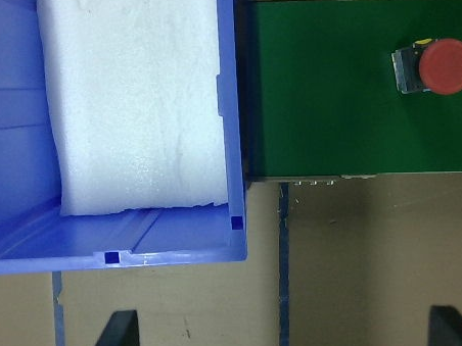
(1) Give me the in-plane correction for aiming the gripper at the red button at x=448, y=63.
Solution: right by 13.0 cm, up by 9.8 cm
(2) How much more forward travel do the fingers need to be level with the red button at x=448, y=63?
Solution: approx. 18.5 cm
